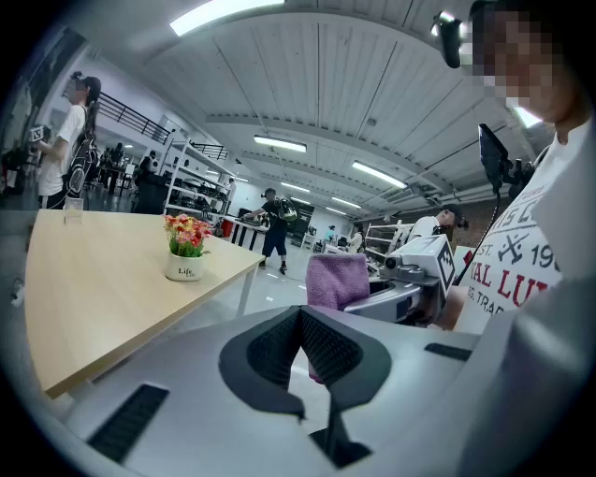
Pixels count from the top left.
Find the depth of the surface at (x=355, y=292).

15.1 centimetres.

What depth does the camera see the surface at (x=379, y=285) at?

19.5 centimetres.

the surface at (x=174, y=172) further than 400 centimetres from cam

No.

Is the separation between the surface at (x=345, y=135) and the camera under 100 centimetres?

No.

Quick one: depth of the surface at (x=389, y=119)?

150.0 centimetres.

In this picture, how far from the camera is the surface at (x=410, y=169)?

221.2 centimetres.

